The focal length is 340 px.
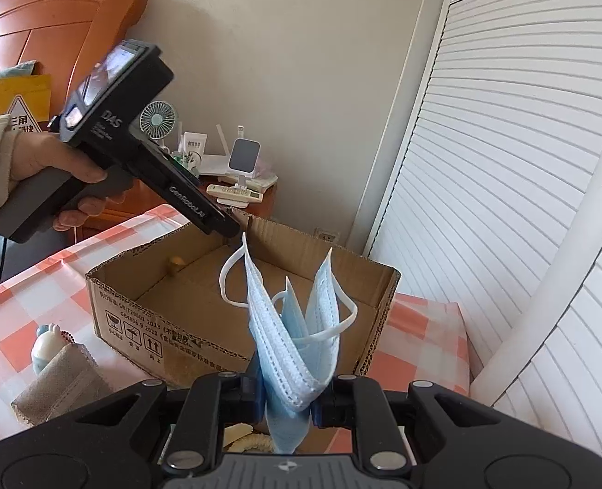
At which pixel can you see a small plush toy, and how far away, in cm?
[45,338], 22.7 cm

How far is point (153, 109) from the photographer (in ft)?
2.565

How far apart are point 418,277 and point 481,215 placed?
9.09 inches

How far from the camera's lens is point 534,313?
304 mm

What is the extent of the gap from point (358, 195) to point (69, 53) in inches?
39.05

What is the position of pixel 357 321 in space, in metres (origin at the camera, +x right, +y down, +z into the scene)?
(0.069, 0.093, 0.408)

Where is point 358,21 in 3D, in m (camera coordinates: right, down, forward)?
(0.171, -0.655, 0.844)

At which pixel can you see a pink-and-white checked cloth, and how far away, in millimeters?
(22, 297), 309 millimeters

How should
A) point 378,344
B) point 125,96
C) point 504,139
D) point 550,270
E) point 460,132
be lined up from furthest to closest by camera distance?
point 460,132 > point 504,139 > point 378,344 > point 550,270 > point 125,96

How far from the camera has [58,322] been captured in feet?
0.984

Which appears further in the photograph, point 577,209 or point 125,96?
point 577,209

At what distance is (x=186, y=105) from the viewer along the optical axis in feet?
3.123

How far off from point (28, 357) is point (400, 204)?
0.882 m

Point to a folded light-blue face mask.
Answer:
(295, 334)

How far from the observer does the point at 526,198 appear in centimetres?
40.5

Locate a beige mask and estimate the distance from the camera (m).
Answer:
(64, 389), 0.208 m

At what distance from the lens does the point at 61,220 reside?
22.3 centimetres

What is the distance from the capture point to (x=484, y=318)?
447 mm

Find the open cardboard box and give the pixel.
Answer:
[189, 329]

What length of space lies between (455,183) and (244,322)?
50.5 centimetres

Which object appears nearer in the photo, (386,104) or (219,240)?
(219,240)

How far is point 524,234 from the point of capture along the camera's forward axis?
39.8cm
